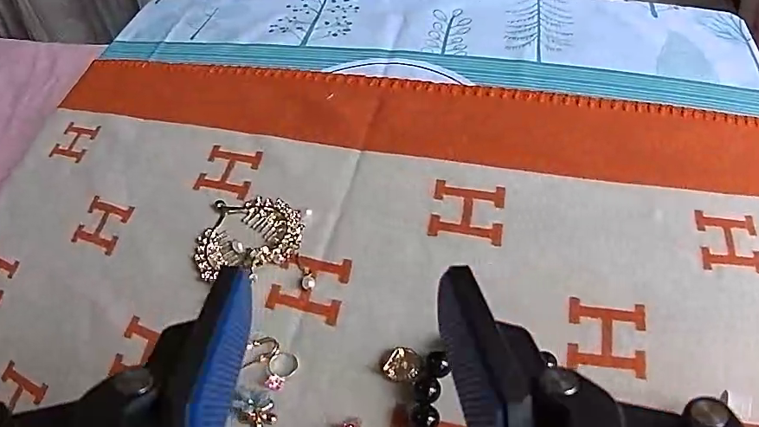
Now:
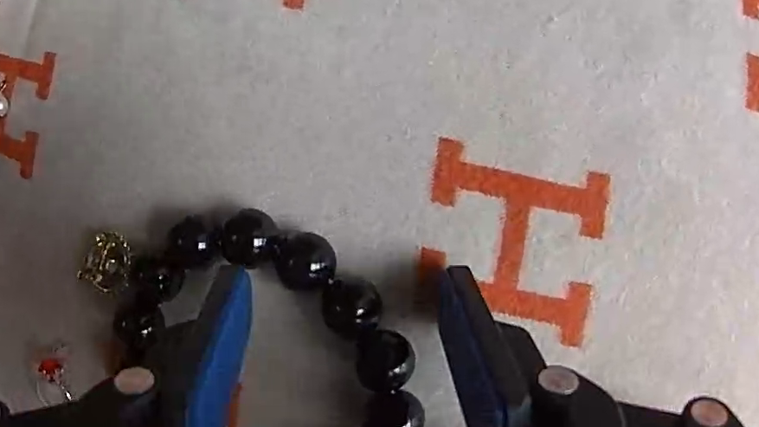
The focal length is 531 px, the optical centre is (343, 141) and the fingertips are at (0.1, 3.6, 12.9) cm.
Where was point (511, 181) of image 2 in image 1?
[602, 311]
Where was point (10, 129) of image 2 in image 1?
[315, 298]
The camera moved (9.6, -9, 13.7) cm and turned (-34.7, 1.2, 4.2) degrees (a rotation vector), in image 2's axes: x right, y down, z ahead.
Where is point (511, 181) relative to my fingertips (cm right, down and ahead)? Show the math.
In image 1: (602, 311)
Lens distortion: too large to triangulate
Estimated depth ≈ 12.8 cm
Right of the camera ≈ 4.2 cm
Down from the camera ≈ 1.0 cm
From the fingertips = (right, down, depth) - fingertips = (4.2, 1.0, 12.8) - (0.1, 3.6, 12.9) = (4.1, -2.6, -0.1) cm
Between the fingers? no
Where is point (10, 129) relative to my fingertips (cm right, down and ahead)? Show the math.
In image 1: (315, 298)
Lens distortion: too large to triangulate
Estimated depth ≈ 16.3 cm
Right of the camera ≈ -11.9 cm
Down from the camera ≈ -0.4 cm
From the fingertips = (right, down, depth) - fingertips = (-11.9, -0.4, 16.3) - (0.1, 3.6, 12.9) = (-12.0, -4.0, 3.4) cm
Between the fingers? no
